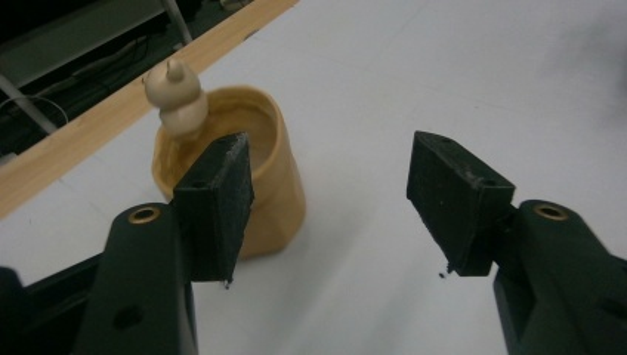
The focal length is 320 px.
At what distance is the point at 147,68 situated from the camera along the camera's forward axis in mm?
1632

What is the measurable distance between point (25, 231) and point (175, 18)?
1.575 metres

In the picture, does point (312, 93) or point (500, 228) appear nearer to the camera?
point (500, 228)

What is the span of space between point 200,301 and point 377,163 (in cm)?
14.8

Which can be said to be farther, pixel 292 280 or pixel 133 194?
pixel 133 194

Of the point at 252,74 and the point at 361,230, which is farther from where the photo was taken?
the point at 252,74

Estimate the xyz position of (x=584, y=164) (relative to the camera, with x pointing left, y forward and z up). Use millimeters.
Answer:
(-183, 213, 8)

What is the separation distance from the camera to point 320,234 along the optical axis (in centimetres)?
20.4

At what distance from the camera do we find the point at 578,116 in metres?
0.240

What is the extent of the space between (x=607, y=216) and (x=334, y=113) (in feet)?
0.634

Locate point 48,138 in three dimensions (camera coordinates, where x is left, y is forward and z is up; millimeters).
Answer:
(272, 327, 40)

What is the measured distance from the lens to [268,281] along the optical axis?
18.9cm

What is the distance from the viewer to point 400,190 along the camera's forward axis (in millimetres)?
217

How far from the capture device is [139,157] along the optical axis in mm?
268

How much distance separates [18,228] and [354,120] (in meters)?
0.268

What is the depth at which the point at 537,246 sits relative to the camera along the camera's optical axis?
6.6 cm

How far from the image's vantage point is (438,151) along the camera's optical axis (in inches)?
3.78
